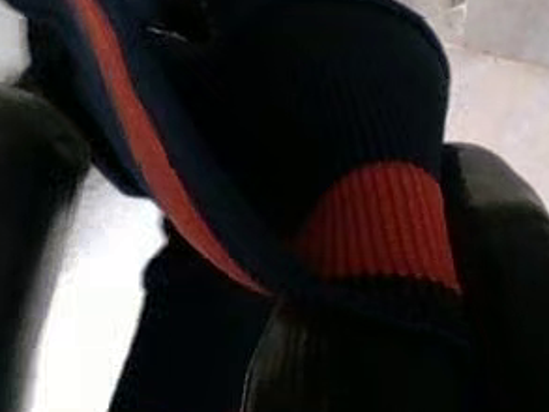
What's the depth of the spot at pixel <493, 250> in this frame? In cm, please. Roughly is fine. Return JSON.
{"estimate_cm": 6}
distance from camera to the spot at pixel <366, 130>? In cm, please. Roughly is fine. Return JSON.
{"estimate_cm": 7}
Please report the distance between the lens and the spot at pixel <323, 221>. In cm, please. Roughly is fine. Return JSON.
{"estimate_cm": 6}
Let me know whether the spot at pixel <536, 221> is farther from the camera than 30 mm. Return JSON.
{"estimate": true}
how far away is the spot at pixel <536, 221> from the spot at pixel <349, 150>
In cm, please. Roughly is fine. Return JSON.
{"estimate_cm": 2}
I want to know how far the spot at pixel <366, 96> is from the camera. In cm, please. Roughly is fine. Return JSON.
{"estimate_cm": 7}
